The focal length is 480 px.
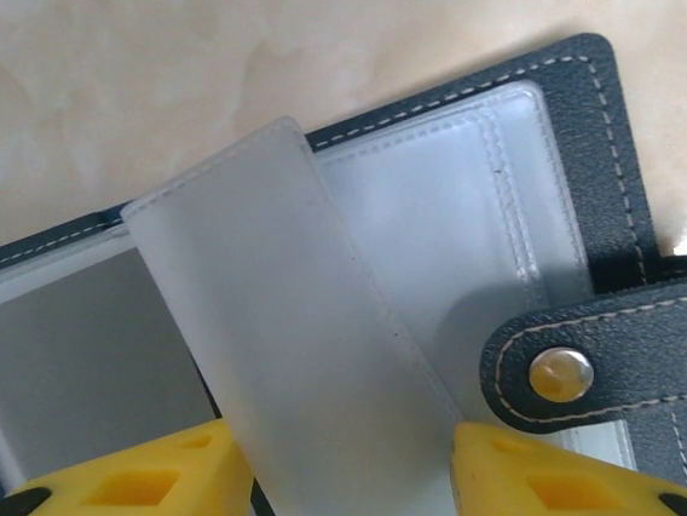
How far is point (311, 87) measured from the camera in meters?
0.09

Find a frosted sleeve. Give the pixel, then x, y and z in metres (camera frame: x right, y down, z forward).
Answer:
[286, 303], at (-0.010, 0.008, 0.084)

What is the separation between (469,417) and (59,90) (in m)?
0.11

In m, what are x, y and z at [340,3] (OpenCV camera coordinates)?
(-0.001, -0.047, 0.089)

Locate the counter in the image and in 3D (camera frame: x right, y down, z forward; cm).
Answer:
[116, 59], at (-4.7, -4.1, 10.0)

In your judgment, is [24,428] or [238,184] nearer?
[238,184]

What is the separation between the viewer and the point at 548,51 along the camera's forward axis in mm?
79

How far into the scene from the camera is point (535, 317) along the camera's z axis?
74 millimetres

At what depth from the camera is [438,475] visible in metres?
0.09

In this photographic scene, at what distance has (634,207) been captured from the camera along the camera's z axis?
8.0 cm

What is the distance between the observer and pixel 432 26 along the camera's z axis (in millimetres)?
86

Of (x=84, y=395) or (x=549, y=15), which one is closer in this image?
(x=549, y=15)

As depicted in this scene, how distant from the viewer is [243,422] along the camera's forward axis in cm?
8.5

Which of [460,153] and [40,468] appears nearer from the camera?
[460,153]

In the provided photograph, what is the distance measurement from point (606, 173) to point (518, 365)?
0.04m

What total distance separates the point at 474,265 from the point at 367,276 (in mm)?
20

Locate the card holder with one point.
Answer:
(581,109)

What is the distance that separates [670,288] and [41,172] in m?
0.13

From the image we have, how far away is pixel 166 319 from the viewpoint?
0.10 metres

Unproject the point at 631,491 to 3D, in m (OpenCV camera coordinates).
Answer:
(0.039, 0.031, 0.062)
